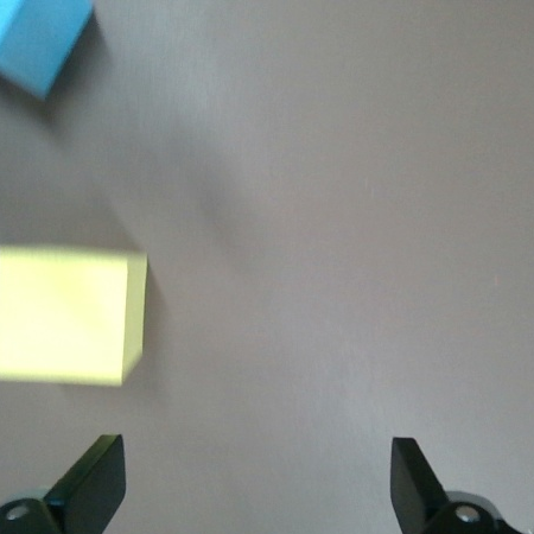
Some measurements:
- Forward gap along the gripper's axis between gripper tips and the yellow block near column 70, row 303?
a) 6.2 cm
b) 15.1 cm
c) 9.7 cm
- a
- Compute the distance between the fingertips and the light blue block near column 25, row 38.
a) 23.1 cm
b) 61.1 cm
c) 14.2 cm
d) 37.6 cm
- a
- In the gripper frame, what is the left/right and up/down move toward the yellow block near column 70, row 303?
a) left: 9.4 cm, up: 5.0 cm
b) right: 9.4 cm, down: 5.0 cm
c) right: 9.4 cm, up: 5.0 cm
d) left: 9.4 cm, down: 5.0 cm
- a
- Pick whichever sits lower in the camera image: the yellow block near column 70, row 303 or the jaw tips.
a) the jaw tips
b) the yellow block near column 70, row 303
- a
